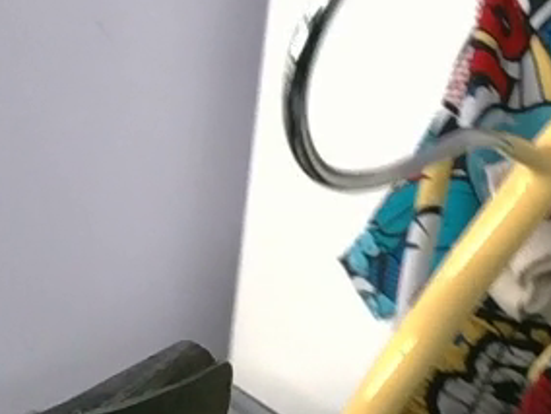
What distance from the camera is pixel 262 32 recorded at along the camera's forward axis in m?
0.793

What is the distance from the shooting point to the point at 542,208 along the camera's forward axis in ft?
0.556

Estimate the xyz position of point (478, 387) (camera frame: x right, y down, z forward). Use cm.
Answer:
(5.7, 5.1, 22.7)

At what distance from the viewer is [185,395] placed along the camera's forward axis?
0.130 metres

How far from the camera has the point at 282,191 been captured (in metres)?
0.687

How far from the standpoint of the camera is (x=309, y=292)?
0.627 metres

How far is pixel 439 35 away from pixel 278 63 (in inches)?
9.05

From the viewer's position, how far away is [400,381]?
186 millimetres

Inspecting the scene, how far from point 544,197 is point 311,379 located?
0.466 metres

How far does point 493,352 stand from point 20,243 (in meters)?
0.567

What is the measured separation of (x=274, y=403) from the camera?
666mm

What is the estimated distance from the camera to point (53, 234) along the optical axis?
0.741 metres

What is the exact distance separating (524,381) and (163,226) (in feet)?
1.893

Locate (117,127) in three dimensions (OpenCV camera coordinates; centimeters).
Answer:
(-12.6, -6.5, 75.2)

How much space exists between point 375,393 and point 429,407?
0.043m

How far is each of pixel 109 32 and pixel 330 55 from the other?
0.208 m

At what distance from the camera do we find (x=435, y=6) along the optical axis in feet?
1.679

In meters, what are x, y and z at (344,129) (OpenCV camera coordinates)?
(0.051, -0.055, 0.603)
